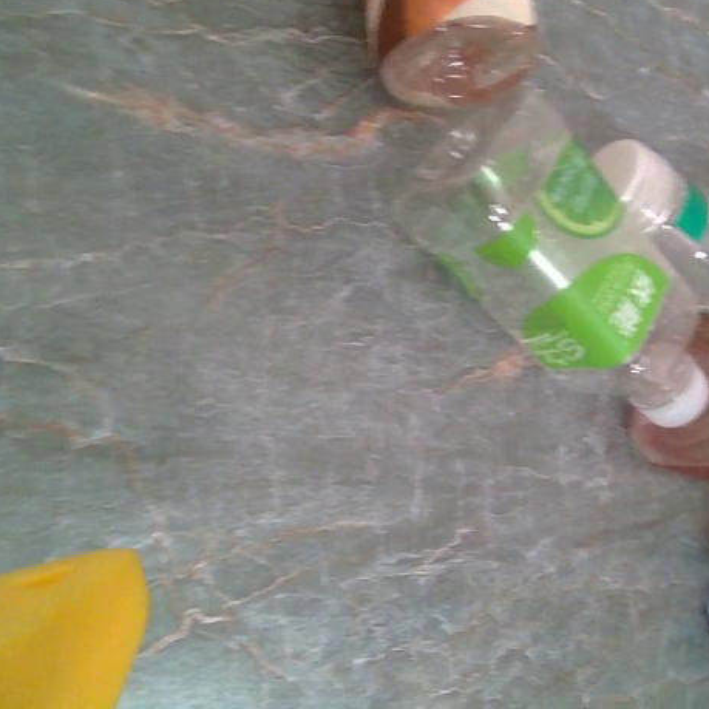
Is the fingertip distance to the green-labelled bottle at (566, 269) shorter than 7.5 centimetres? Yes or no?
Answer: no
